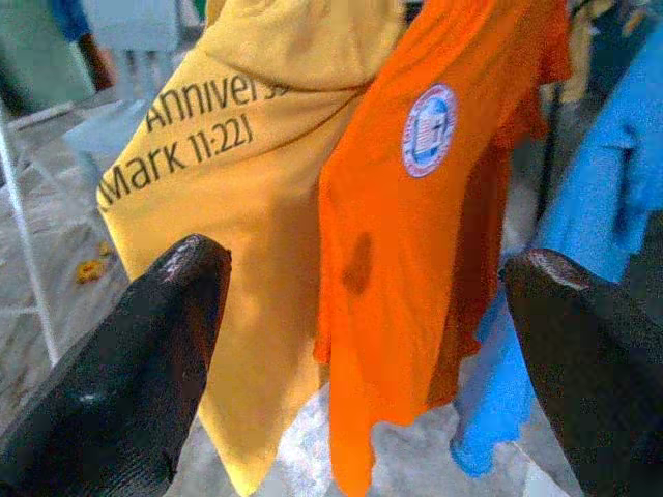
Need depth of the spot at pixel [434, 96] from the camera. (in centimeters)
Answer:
31.5 cm
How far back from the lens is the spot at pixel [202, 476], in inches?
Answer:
31.4 in
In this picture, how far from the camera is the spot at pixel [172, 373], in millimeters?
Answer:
70 mm
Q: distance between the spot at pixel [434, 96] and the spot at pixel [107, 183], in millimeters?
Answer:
231 mm
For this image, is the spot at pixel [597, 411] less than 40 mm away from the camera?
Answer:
no
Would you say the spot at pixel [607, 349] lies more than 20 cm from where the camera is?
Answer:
no
